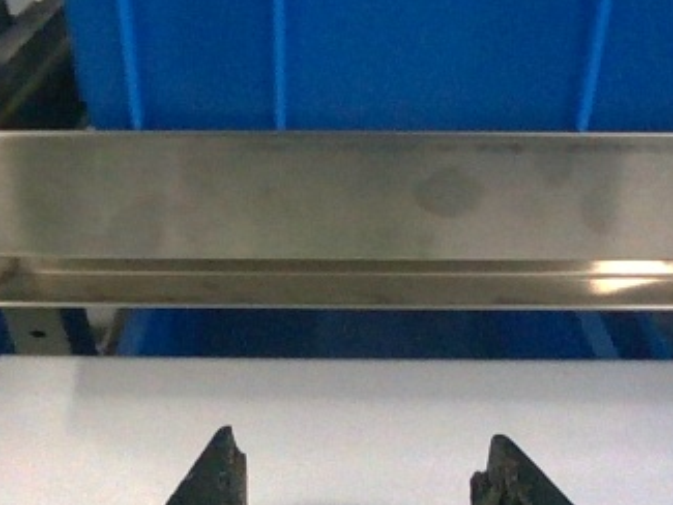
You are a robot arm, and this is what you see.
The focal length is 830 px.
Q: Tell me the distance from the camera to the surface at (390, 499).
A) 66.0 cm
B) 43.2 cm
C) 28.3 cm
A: B)
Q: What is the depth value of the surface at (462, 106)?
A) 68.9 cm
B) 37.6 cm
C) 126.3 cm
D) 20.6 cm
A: B)
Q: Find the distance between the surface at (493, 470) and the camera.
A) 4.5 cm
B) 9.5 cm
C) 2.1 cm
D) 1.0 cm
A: B)
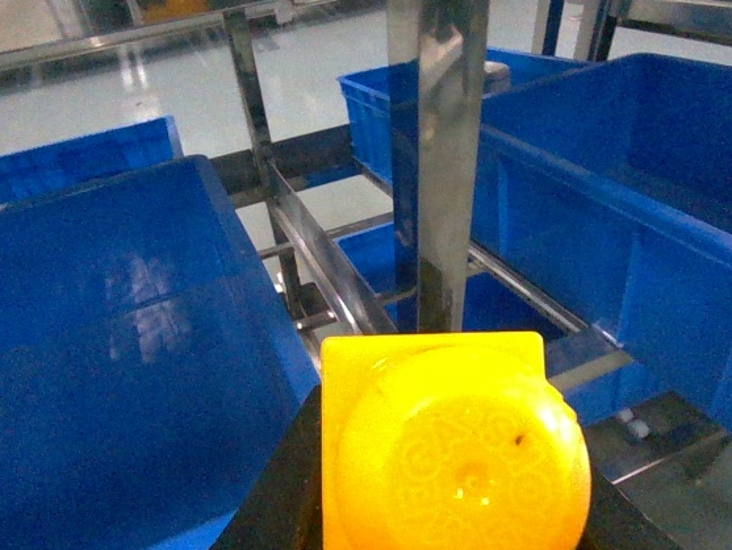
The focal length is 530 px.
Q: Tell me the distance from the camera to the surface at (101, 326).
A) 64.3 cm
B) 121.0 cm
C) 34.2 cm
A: A)
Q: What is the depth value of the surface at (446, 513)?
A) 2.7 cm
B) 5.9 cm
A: B)
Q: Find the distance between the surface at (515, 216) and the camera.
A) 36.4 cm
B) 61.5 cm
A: B)
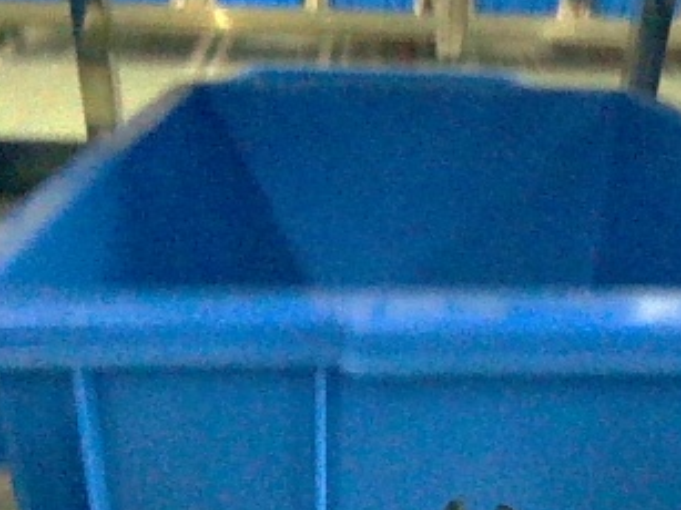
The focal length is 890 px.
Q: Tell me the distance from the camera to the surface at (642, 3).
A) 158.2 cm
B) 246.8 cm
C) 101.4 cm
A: C)
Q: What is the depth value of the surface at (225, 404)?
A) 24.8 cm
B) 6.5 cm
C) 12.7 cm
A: A)
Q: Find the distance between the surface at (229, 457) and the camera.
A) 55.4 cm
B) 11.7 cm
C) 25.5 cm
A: C)
